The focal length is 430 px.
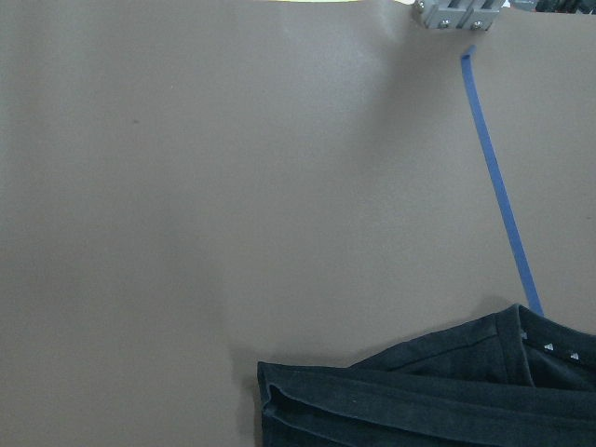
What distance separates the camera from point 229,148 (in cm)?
31.8

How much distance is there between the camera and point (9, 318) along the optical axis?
258 millimetres

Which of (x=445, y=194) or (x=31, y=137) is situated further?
(x=445, y=194)

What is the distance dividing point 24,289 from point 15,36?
0.192m

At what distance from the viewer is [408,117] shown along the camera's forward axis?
1.164 feet

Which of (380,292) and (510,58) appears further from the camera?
(510,58)

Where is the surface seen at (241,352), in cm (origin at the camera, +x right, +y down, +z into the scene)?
(-3.6, 8.0, 27.5)

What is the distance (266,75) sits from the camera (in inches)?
13.57

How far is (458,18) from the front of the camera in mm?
377

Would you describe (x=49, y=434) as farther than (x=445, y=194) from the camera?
No

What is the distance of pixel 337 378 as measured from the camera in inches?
10.44

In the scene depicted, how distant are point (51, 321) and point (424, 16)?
0.377 m

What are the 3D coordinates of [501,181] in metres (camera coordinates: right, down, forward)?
(0.164, -0.036, 0.350)

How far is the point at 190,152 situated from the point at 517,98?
0.286 meters

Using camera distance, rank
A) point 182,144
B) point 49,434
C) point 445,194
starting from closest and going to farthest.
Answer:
point 49,434 < point 182,144 < point 445,194

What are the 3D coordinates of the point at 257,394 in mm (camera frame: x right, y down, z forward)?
(-25, 105, 270)

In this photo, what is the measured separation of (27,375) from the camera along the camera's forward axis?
9.84 inches

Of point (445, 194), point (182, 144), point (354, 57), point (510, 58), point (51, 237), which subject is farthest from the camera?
point (510, 58)

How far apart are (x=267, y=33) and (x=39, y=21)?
0.570 feet

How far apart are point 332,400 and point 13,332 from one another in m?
0.194

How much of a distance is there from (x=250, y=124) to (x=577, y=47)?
0.331 metres

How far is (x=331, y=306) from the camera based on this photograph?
29.5 centimetres

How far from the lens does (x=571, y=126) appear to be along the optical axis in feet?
1.252
